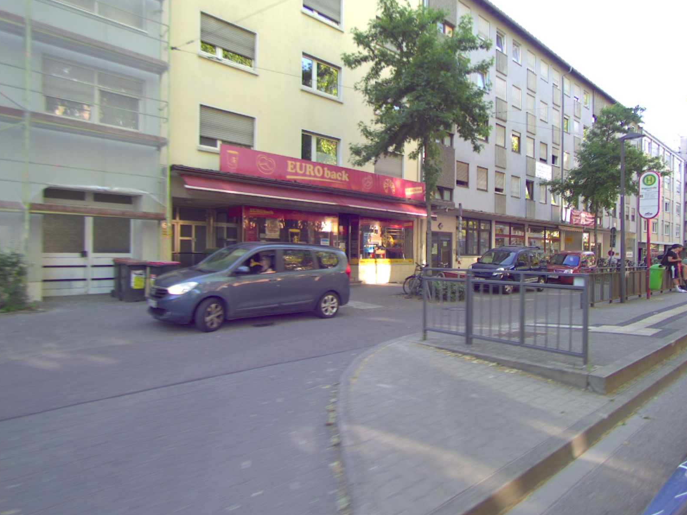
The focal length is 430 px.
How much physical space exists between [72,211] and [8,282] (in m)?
2.00

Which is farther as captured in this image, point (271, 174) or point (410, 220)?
point (410, 220)

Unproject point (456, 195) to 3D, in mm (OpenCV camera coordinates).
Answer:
(5982, -3152, 22527)

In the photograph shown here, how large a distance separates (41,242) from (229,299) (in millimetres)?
5942

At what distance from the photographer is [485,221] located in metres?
24.9

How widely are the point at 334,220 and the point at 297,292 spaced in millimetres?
8112

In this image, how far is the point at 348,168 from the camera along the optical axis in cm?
1640

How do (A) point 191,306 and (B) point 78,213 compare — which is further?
(B) point 78,213

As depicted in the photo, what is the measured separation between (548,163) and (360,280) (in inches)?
771

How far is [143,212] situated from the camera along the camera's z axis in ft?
37.3

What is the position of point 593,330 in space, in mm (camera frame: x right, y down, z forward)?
(4061, 1134, 6925)

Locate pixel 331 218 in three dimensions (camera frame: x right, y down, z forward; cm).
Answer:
(-45, -148, 1693)

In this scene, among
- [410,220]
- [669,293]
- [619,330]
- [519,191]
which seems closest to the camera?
[619,330]

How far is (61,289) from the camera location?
1162cm

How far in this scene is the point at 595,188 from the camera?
25.4 m

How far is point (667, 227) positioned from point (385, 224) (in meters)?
49.7

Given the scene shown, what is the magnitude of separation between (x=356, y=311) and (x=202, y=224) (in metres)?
8.12

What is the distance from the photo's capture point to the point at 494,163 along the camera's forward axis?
25.0 metres

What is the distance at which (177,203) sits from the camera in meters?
15.3

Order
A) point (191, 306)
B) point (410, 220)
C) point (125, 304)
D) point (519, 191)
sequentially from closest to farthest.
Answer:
point (191, 306), point (125, 304), point (410, 220), point (519, 191)

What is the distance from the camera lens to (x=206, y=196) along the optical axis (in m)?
13.5

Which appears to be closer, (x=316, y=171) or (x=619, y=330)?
(x=619, y=330)

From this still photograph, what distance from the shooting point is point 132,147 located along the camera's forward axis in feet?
38.9
